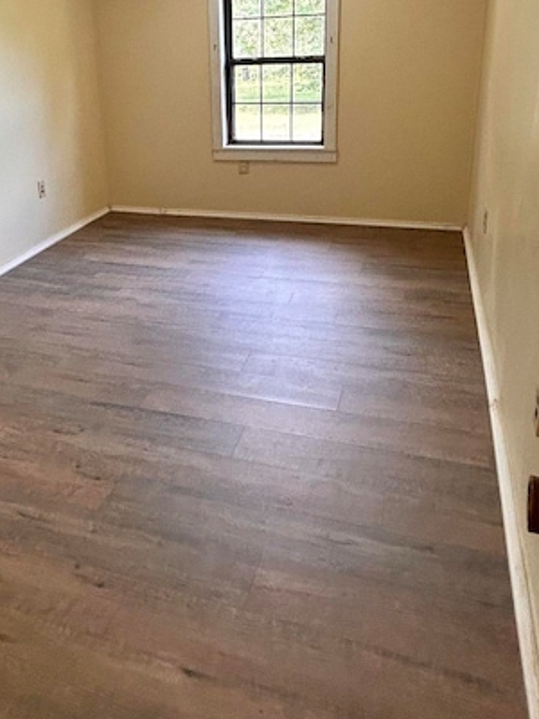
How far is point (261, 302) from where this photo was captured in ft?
12.0

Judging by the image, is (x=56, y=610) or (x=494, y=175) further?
(x=494, y=175)

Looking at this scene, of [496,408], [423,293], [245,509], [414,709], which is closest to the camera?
[414,709]

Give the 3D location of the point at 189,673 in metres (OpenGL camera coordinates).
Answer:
(-0.23, -0.76, -1.72)

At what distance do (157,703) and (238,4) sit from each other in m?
4.58

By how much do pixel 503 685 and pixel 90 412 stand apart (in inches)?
65.8

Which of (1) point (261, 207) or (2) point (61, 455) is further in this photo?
(1) point (261, 207)

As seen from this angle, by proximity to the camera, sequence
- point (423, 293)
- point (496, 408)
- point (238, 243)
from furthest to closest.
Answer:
point (238, 243)
point (423, 293)
point (496, 408)

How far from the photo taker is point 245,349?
3148 millimetres

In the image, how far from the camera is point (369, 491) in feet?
7.54

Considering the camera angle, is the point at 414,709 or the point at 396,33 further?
the point at 396,33

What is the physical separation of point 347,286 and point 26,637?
106 inches

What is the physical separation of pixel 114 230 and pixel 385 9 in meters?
2.72

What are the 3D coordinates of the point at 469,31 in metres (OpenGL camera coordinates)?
(1.41, 2.32, -4.07)

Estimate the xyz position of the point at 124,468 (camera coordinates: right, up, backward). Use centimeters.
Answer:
(-56, -38, -234)

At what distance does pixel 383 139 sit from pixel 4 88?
113 inches

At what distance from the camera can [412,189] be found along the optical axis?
186 inches

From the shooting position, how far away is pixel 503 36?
294 centimetres

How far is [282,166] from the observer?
4.86m

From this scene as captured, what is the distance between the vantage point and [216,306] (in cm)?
359

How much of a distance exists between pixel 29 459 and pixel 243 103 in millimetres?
3586

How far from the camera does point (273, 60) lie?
452 cm

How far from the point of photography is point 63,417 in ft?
8.48
